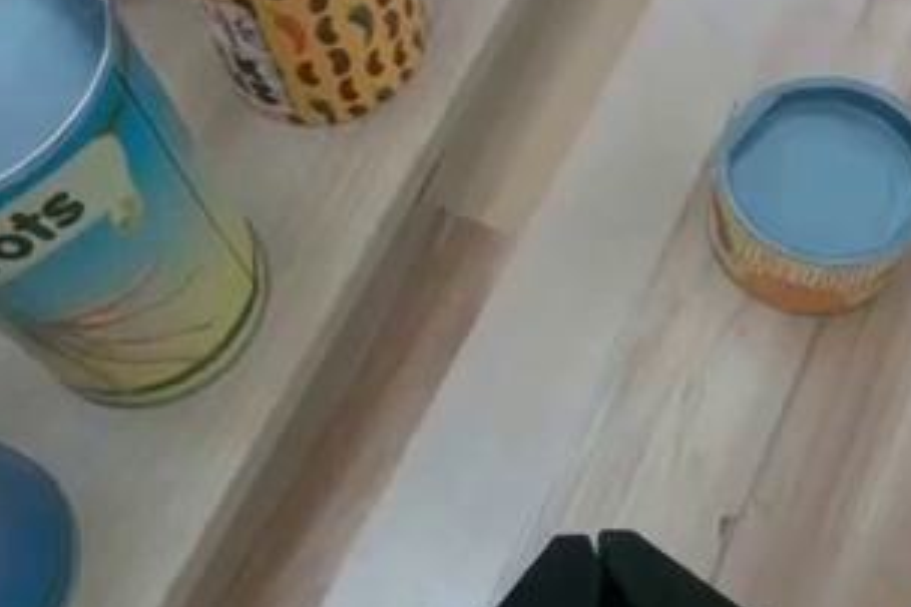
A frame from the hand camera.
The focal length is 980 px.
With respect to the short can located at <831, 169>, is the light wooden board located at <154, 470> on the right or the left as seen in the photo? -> Left.
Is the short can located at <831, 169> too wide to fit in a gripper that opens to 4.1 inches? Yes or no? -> No.
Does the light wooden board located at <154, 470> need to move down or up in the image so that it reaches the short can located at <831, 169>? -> Up.
